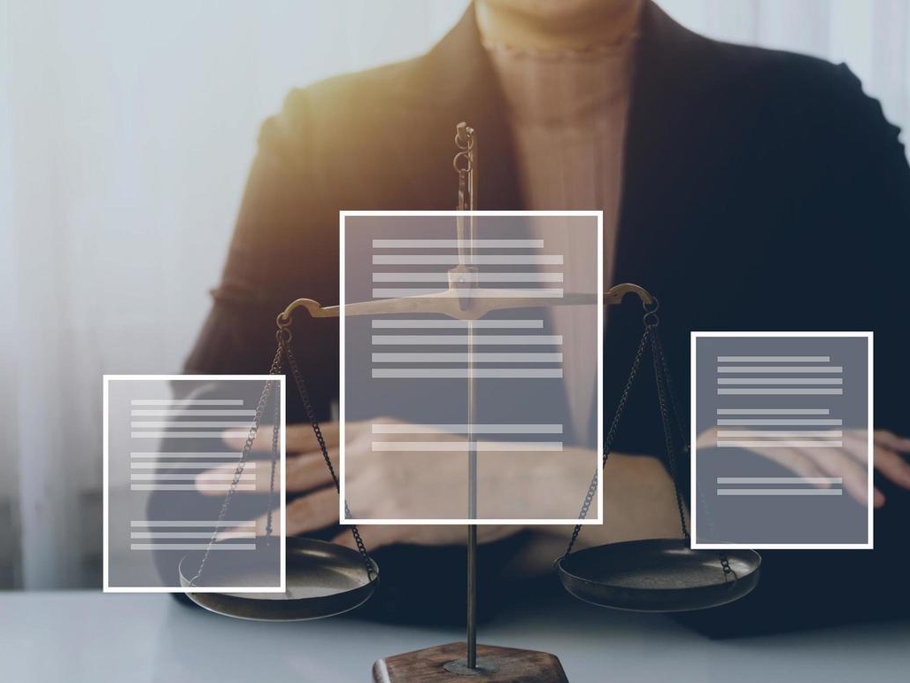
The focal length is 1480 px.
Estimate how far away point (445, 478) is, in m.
0.852
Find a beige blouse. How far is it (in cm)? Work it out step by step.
Location: (570, 156)
Endpoints: (565, 53), (584, 429)
Span in pixels = sqrt((584 - 565)**2 + (429 - 53)**2) = 376 px
Actual span ~ 23.9 cm
Distance from the camera = focal length * actual span / span in pixels = 1480 * 23.9 / 376 = 94.1 cm
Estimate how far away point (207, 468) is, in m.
0.863
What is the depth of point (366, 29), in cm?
98.6
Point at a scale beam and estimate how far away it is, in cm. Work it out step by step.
Location: (458, 304)
Endpoints: (277, 317), (652, 298)
Span in pixels = sqrt((652 - 277)**2 + (317 - 298)**2) = 375 px
Actual span ~ 15.7 cm
Distance from the camera = focal length * actual span / span in pixels = 1480 * 15.7 / 375 = 62.0 cm
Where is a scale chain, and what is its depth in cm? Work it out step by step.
Location: (667, 423)
Endpoints: (652, 301), (683, 538)
Span in pixels = sqrt((683 - 652)**2 + (538 - 301)**2) = 239 px
Actual span ~ 11.2 cm
Distance from the camera = focal length * actual span / span in pixels = 1480 * 11.2 / 239 = 69.4 cm
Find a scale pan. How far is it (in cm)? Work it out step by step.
Location: (657, 576)
Endpoints: (557, 570), (757, 576)
Span in pixels = sqrt((757 - 557)**2 + (576 - 570)**2) = 200 px
Actual span ~ 9.2 cm
Distance from the camera = focal length * actual span / span in pixels = 1480 * 9.2 / 200 = 68.1 cm
